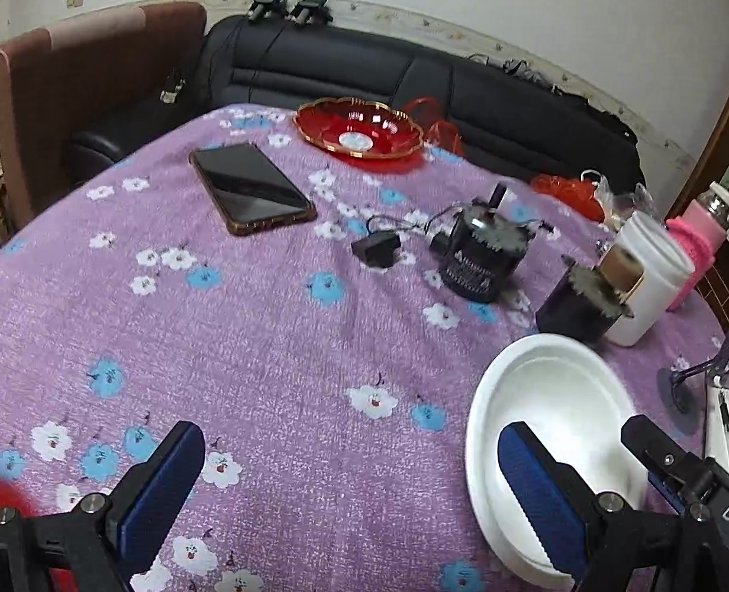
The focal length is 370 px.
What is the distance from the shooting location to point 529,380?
0.595 feet

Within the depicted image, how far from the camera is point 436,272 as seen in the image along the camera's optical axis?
29.4 cm

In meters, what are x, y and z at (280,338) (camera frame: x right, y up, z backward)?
(-0.050, -0.025, -0.212)

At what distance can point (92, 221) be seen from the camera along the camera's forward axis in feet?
0.770

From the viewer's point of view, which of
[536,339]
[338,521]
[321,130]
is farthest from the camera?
[321,130]

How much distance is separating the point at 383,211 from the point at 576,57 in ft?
4.728

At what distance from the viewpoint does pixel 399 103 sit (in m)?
1.124

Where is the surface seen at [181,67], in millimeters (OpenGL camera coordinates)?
(-725, 943, -1123)

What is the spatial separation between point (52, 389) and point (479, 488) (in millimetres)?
223

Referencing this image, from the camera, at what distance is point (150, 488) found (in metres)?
0.069

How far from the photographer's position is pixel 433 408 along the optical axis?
0.201 m

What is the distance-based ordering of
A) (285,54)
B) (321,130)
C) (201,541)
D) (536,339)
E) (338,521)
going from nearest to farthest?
(201,541) → (338,521) → (536,339) → (321,130) → (285,54)

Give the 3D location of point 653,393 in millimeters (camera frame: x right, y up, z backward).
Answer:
(277, -87, -255)

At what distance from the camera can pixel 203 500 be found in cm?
13.6

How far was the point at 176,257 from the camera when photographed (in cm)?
23.7

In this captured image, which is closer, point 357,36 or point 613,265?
point 613,265

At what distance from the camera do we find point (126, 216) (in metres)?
0.250

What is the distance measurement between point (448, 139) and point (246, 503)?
709 mm

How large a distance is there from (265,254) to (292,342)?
0.084 m

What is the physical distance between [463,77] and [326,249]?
1.154 metres

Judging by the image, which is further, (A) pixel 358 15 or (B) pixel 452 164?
(A) pixel 358 15

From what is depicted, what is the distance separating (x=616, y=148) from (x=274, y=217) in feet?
4.582

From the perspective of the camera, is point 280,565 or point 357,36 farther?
point 357,36
